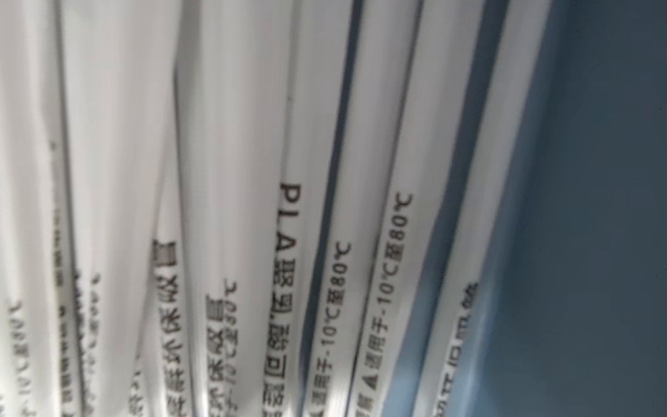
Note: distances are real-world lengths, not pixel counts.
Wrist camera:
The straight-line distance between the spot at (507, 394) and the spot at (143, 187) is 9.1 centimetres.
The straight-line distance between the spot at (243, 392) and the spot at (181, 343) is 1.8 centimetres.
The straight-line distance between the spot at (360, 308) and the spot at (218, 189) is 4.0 centimetres.
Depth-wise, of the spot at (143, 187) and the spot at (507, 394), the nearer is the spot at (143, 187).
